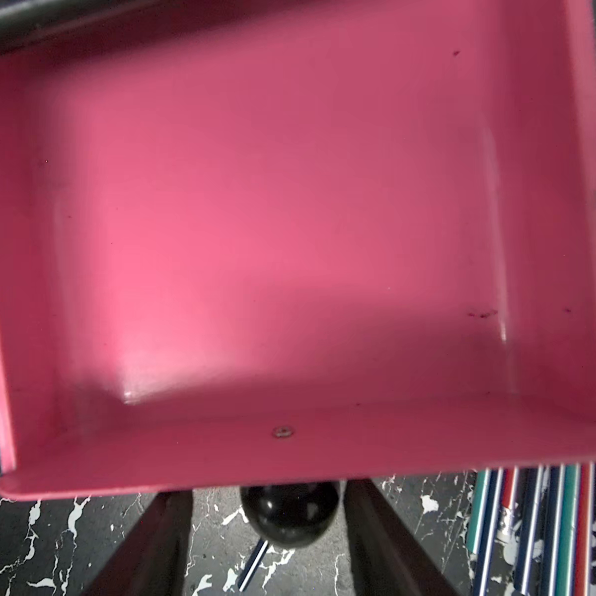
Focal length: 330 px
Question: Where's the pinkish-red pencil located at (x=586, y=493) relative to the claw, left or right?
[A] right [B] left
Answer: A

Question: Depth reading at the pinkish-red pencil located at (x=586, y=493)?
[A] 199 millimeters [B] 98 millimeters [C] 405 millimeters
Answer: A

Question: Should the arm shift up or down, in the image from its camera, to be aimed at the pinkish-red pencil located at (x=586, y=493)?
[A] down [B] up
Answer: A

